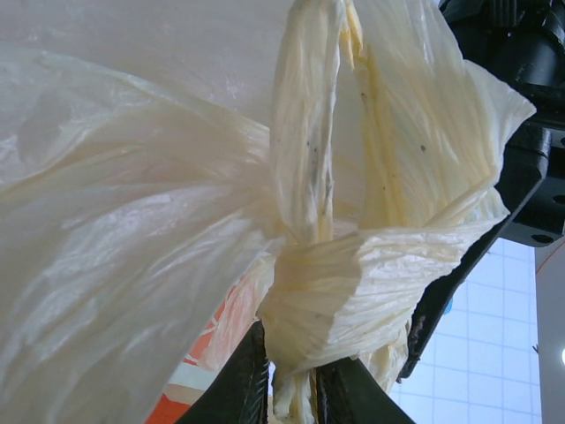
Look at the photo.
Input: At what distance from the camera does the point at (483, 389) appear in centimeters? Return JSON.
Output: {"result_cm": 66.9}
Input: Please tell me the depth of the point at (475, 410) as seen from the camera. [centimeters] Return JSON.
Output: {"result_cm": 65.7}
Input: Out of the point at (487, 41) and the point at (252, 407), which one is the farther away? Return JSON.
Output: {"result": "point at (487, 41)"}
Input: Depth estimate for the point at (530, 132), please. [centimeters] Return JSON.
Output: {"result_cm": 10.8}
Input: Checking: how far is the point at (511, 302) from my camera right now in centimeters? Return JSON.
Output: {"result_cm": 72.5}
